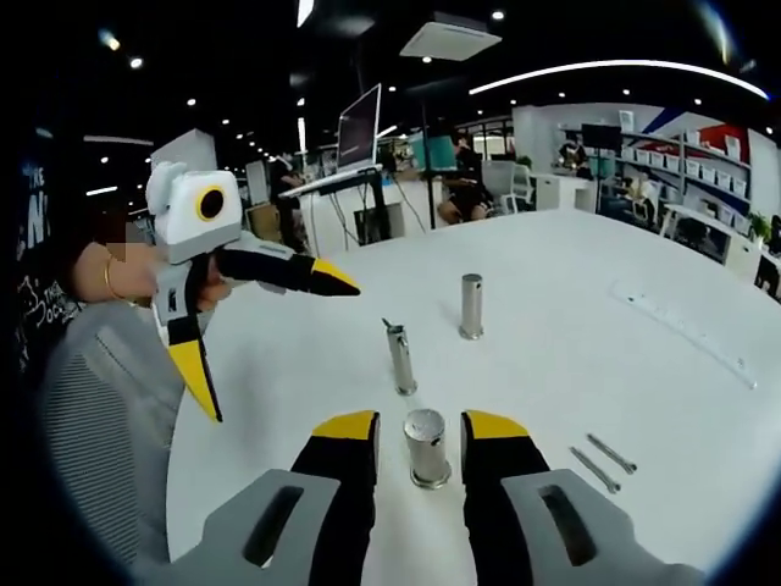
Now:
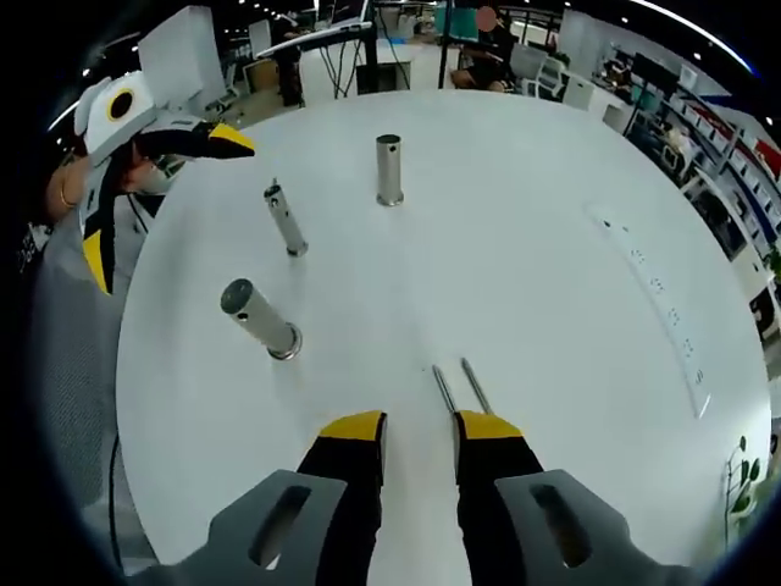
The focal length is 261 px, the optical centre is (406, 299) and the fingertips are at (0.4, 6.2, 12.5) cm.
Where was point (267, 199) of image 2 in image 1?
[391, 338]
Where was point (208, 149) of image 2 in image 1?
[306, 283]
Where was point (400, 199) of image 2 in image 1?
[481, 331]
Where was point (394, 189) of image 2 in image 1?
[477, 323]
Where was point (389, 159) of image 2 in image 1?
[474, 295]
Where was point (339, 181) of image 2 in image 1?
[414, 323]
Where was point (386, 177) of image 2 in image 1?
[470, 313]
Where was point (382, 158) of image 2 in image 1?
[466, 295]
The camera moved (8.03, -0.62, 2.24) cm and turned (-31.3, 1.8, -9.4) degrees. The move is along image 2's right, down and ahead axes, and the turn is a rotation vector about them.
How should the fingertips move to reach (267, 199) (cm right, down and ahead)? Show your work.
In image 1: (391, 338)
Lens distortion: too large to triangulate
Depth by eye ≈ 14.4 cm
Right of the camera ≈ -9.1 cm
Down from the camera ≈ -6.5 cm
Offset = (right, down, depth) - fingertips = (-9.1, -6.5, 14.4) - (0.4, 6.2, 12.5) = (-9.5, -12.7, 1.9) cm
Is that point where the fingertips would close? no
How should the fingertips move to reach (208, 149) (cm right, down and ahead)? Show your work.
In image 1: (306, 283)
Lens distortion: too large to triangulate
Depth by eye ≈ 13.9 cm
Right of the camera ≈ -16.3 cm
Down from the camera ≈ -12.3 cm
Offset = (right, down, depth) - fingertips = (-16.3, -12.3, 13.9) - (0.4, 6.2, 12.5) = (-16.7, -18.5, 1.4) cm
Is that point where the fingertips would close? no
